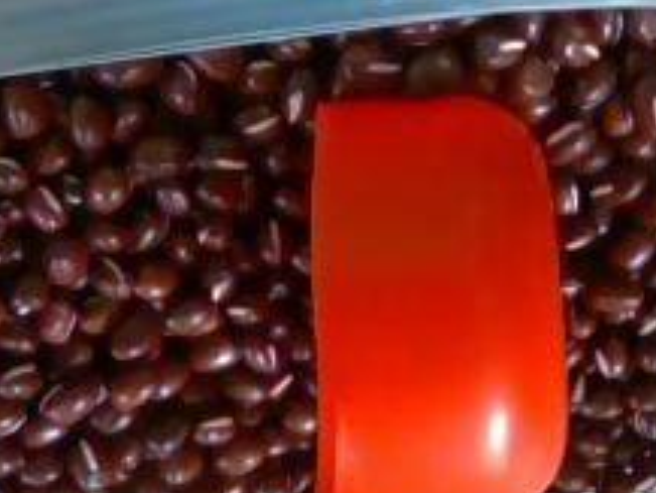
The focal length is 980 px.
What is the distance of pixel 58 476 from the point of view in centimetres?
14.0

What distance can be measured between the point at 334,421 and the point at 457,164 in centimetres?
3.4

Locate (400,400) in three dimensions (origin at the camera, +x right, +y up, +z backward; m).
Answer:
(0.008, -0.018, -0.112)

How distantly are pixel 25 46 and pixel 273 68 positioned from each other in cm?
3.4

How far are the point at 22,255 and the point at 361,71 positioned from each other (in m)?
0.050

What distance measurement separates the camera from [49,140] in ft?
0.408

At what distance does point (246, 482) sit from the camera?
14.5cm

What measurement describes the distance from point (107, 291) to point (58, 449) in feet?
0.085

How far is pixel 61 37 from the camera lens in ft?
0.324

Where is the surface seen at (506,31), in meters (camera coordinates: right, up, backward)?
(0.022, 0.027, -0.122)

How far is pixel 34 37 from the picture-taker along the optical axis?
0.099 m

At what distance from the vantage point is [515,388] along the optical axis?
0.114m

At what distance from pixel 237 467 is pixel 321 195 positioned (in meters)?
0.048

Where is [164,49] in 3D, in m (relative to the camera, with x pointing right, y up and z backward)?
(-0.017, 0.020, -0.100)

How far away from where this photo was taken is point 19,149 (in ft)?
0.409

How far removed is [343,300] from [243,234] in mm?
25

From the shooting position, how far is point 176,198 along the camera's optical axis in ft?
0.423

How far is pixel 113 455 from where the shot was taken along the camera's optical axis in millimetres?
140
